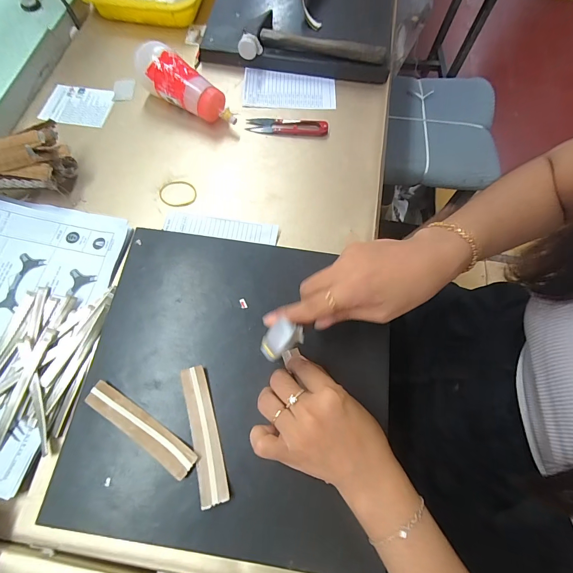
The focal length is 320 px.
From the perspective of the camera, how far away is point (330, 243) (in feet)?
1.341

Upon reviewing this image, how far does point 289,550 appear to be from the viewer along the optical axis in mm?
277

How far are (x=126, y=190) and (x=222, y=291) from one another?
207 mm

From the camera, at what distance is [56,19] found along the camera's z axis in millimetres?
511

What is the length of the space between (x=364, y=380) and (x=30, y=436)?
1.110 ft

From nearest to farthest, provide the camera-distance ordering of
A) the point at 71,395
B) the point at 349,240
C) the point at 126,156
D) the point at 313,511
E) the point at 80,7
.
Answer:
the point at 313,511 < the point at 71,395 < the point at 349,240 < the point at 126,156 < the point at 80,7

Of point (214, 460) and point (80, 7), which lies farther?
point (80, 7)

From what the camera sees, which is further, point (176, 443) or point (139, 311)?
point (139, 311)

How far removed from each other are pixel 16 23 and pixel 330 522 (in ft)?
2.626

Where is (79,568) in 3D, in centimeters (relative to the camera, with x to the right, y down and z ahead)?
(-18.4, 25.0, 28.8)

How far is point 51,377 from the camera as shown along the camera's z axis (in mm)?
336

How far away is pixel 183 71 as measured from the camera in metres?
0.438

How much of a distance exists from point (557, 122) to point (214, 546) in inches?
77.75

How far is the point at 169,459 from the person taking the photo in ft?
0.973

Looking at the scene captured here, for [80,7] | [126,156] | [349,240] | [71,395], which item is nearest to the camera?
[71,395]

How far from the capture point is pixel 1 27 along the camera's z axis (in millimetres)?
500

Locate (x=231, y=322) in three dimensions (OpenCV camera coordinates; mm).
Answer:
(-59, 38, 349)

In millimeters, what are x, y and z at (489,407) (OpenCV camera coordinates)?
(220, 132, 353)

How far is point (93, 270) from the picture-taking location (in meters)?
0.386

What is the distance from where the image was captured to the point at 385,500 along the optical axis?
0.246m

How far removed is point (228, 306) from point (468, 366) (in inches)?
11.46

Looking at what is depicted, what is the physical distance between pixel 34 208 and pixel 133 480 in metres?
0.350
